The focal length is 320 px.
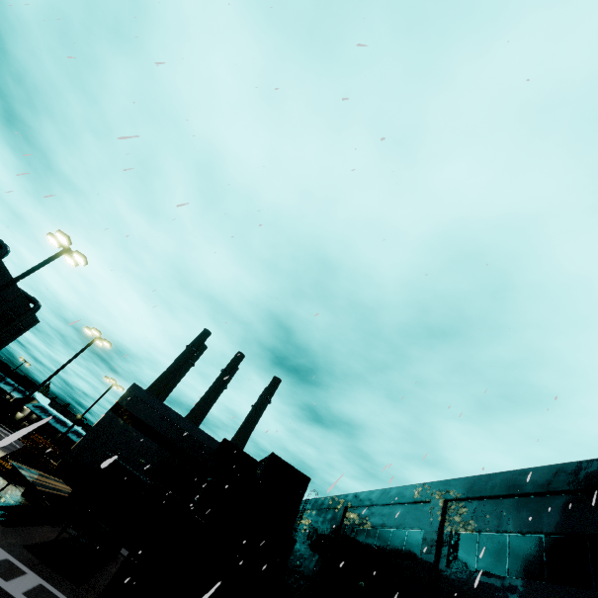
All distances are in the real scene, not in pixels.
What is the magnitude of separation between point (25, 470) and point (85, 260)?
417 inches

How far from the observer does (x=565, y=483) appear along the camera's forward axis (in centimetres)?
1151

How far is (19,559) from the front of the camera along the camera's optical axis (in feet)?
36.0

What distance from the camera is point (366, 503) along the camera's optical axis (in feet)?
73.2

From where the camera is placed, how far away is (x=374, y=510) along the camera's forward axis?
842 inches

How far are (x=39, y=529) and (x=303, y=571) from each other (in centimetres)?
1885

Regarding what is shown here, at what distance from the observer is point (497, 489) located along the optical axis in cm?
1379

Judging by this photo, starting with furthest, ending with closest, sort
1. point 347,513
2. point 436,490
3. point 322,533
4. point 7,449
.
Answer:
point 7,449
point 322,533
point 347,513
point 436,490

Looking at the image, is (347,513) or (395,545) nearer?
(395,545)

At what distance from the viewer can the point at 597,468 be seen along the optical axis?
1092 cm

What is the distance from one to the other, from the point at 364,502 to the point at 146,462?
70.3 feet

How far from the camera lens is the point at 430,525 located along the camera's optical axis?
15.9 metres

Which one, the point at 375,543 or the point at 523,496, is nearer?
the point at 523,496

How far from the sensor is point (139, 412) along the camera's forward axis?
109 ft

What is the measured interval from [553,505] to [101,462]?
60.8 feet

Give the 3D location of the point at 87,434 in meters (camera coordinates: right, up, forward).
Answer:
(-20.61, -13.10, 30.41)

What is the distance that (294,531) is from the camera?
30748 millimetres

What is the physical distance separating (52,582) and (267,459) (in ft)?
31.2

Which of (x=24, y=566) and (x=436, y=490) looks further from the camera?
(x=436, y=490)

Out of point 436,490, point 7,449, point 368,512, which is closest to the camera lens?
point 436,490

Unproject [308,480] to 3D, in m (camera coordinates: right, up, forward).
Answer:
(0.48, -9.69, 17.05)

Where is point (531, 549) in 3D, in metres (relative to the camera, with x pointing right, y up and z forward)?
(8.26, -8.90, 11.59)

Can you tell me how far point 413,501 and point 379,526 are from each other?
3.57 meters
